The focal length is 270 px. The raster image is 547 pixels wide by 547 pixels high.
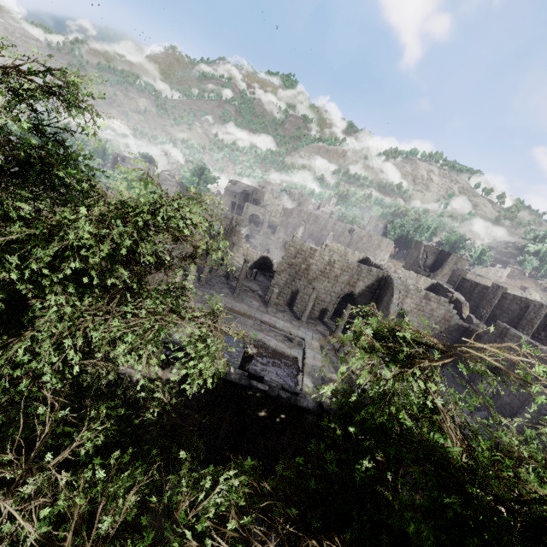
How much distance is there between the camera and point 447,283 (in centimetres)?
3753

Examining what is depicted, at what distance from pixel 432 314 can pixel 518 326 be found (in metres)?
11.5

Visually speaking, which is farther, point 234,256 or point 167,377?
point 234,256

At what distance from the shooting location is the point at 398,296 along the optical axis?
23391 mm

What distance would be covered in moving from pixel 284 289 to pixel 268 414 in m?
19.9

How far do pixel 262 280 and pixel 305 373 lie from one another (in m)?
17.2

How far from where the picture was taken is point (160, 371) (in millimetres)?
9320

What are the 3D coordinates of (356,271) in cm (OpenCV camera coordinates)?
(834, -21, 2738)

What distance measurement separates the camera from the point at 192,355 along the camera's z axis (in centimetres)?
535

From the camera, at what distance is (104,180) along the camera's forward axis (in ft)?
127

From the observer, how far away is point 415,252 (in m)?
46.5

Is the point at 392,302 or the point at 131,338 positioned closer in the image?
the point at 131,338

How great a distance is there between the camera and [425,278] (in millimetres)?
35875

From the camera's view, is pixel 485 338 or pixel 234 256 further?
pixel 234 256

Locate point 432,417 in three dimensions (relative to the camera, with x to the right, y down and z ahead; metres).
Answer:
(2.18, 1.98, 3.76)

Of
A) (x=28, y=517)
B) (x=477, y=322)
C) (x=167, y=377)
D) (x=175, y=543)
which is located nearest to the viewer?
(x=175, y=543)

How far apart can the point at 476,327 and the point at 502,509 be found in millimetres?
29788

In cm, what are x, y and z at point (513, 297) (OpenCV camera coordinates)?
(2739, 278, 3125)

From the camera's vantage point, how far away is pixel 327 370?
65.8ft

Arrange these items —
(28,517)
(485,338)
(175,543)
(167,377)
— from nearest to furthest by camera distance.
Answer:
(175,543) → (28,517) → (167,377) → (485,338)

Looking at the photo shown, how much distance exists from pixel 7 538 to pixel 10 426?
1766 mm

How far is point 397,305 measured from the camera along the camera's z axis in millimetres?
22984

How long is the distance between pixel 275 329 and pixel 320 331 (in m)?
5.06
